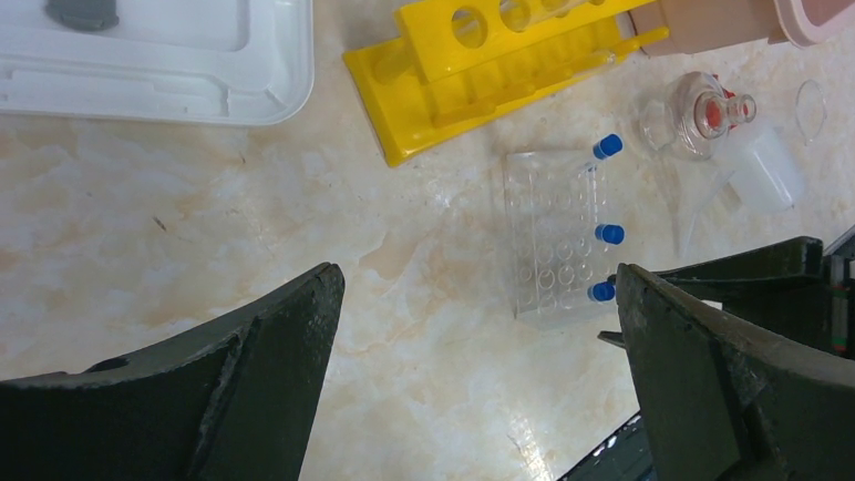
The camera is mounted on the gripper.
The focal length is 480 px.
### Determine the axial distance between the fingertips and the white lid seen at x=201, y=59. In millimeters, please. Tell me briefly.
151 millimeters.

### Straight-line distance, gripper fingertips to the blue cap seen at x=601, y=293? In millimeters, please. Tell me briefly.
roughly 185 millimeters

### What left-right shift would put the TCP in line with the white lid seen at x=201, y=59? In millimeters, please. Tell me briefly.
Roughly 152 millimeters left for the white lid seen at x=201, y=59.

